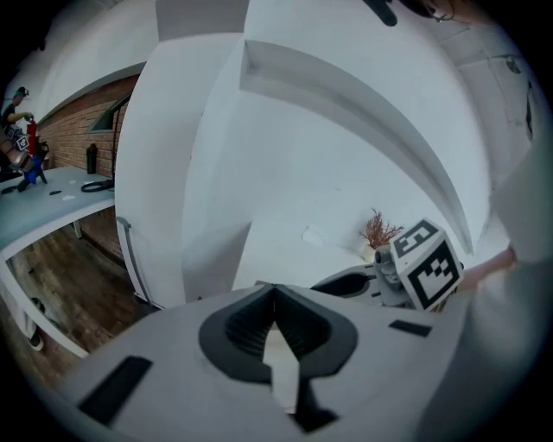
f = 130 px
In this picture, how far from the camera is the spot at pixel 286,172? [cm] 55.3cm
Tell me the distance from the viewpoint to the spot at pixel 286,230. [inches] 25.4in
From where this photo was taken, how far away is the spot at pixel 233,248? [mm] 662mm
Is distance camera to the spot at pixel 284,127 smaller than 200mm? no
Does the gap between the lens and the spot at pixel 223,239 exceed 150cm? no
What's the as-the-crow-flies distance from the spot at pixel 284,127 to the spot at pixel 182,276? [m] 0.797m
